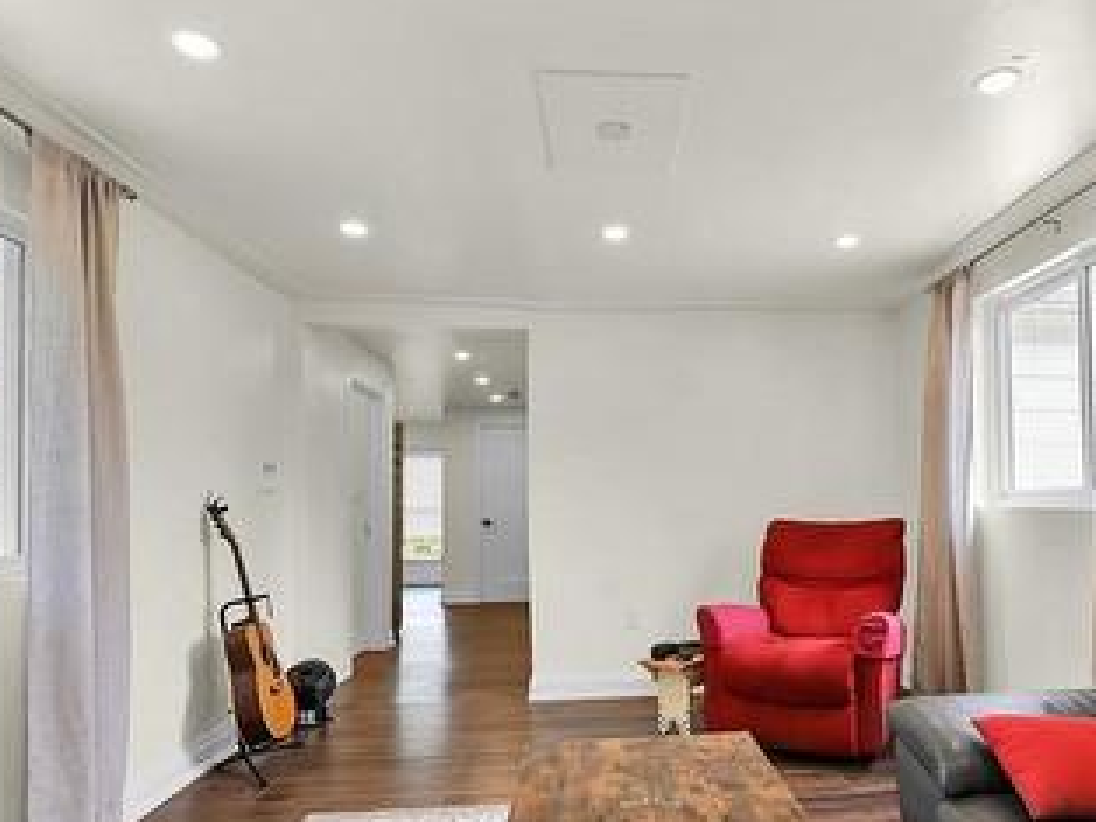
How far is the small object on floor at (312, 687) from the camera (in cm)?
363.1
